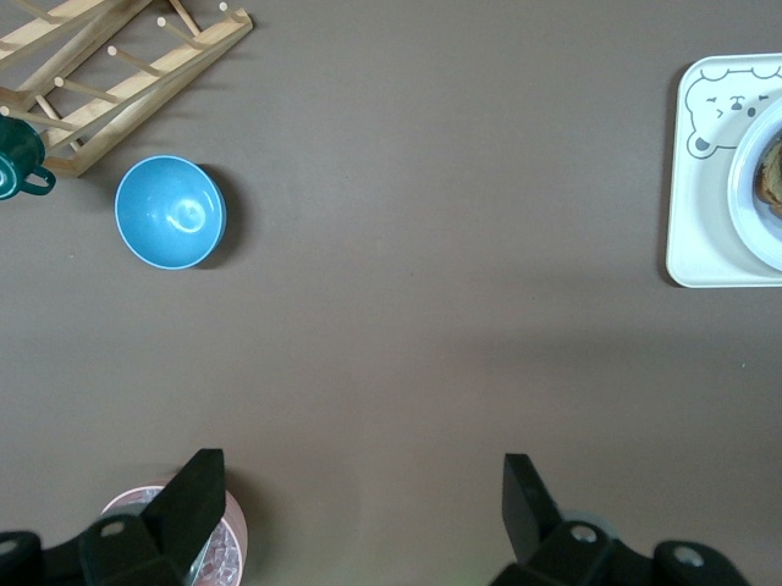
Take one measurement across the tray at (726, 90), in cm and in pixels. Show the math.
True size ~ 26.8 cm
Opposite edges: (723, 56), (723, 286)
Size in pixels = 286 - 56 = 230 px
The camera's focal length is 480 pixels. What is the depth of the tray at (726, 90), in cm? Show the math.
Depth = focal length * true size / size in pixels = 480 * 26.8 / 230 = 55.9 cm
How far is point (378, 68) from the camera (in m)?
0.573
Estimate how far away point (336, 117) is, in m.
0.585
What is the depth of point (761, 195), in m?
0.544
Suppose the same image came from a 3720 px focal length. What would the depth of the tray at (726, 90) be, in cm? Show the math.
Depth = focal length * true size / size in pixels = 3720 * 26.8 / 230 = 433.5 cm
